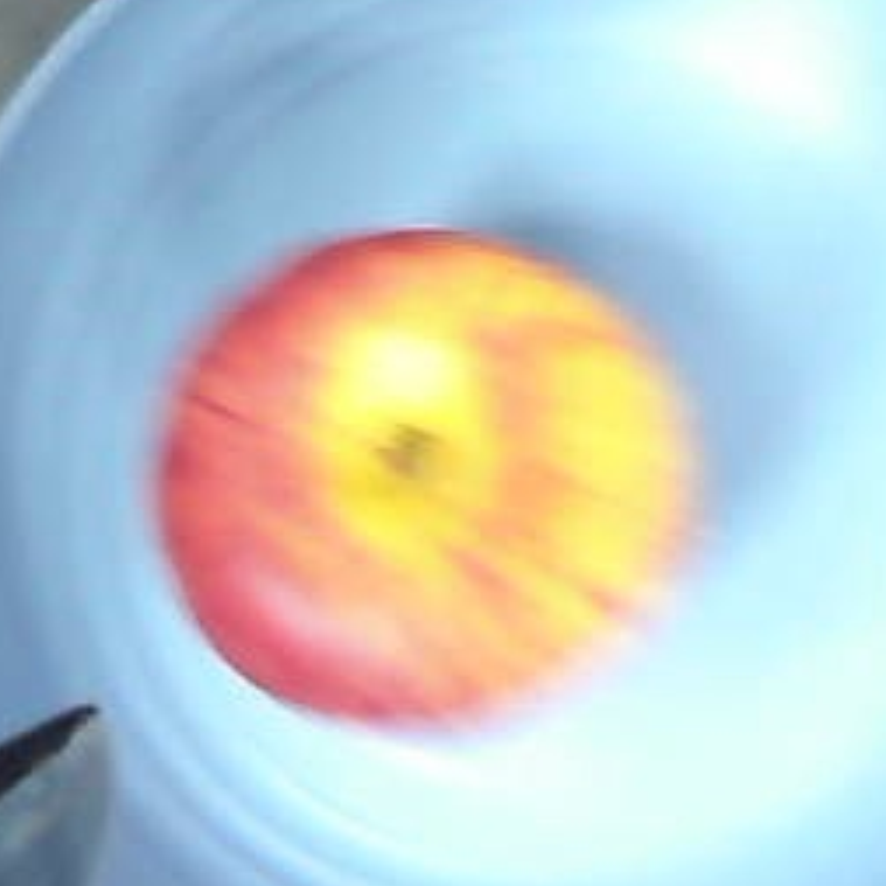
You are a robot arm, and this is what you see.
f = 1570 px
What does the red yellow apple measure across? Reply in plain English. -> My estimate is 2.6 inches.
